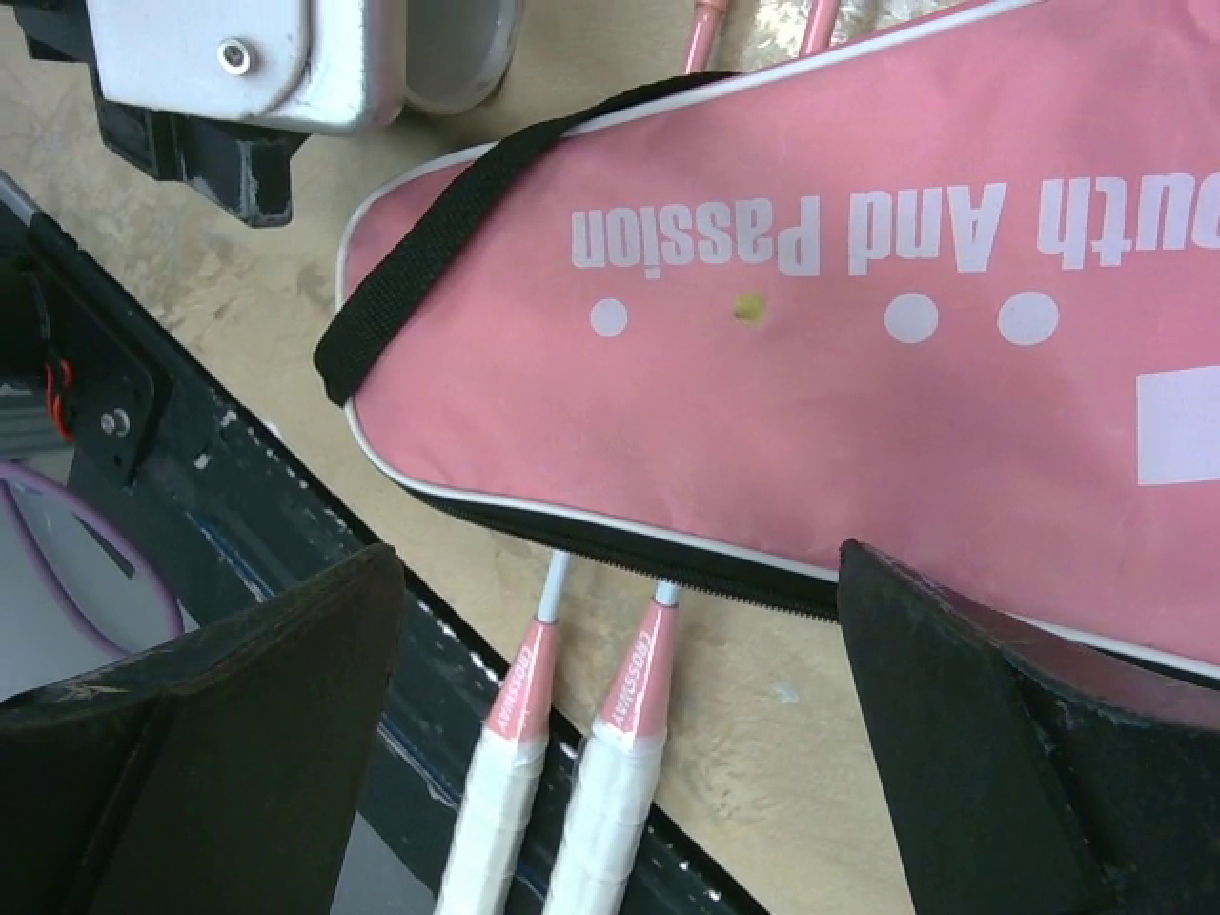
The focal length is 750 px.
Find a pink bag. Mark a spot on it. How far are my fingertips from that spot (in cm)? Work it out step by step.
Where the fingertips would meet: at (618, 559), depth ≈ 14.9 cm
Pink bag: at (797, 309), depth ≈ 18.3 cm
Ahead = object depth − fingertip depth = 18.3 − 14.9 = 3.4 cm
Right of the fingertips ≈ 4.3 cm
Down from the fingertips ≈ -5.7 cm
Distance = √(ahead² + right² + down²) = √(3.4² + 4.3² + (-5.7)²) = 7.9 cm
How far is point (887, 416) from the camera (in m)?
0.180
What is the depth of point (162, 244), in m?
0.344
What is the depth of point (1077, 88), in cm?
15.1
